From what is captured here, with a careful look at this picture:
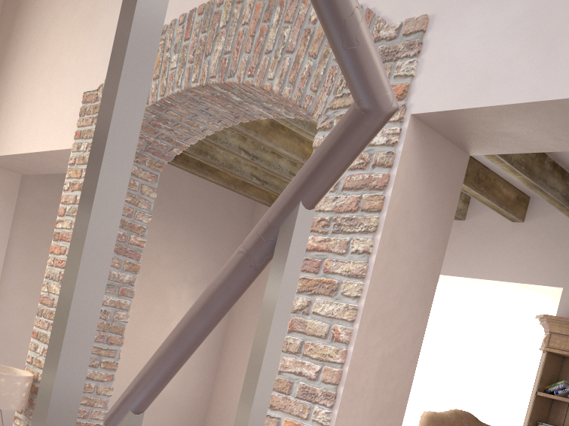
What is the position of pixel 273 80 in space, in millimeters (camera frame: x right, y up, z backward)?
(-42, 535, -3136)

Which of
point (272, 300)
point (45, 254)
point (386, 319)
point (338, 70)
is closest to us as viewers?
point (272, 300)

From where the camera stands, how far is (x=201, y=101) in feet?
12.4

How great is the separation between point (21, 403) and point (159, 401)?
10.8 ft

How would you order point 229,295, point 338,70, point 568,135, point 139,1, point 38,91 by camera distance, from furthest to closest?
1. point 38,91
2. point 338,70
3. point 568,135
4. point 229,295
5. point 139,1

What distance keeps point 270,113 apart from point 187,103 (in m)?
0.45

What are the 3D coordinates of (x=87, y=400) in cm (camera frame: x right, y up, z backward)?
(-120, -112, -405)

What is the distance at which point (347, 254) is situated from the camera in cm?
251

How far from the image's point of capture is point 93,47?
4.64 m

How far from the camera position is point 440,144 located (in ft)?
8.59

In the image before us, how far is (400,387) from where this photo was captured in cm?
253

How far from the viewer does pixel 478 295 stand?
20.8ft

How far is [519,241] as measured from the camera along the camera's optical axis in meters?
5.31

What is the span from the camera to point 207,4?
12.1 ft

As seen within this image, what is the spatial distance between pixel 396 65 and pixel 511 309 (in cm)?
477

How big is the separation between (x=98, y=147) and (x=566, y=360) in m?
4.64

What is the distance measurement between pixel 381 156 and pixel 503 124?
0.42m

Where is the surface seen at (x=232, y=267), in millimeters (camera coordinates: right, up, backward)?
(-76, -79, -1018)

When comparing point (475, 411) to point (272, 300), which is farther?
point (475, 411)

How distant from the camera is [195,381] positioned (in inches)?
289

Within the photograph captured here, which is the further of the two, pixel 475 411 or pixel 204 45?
pixel 475 411

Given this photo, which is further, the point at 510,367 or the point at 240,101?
the point at 510,367

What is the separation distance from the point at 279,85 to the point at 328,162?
7.18 feet
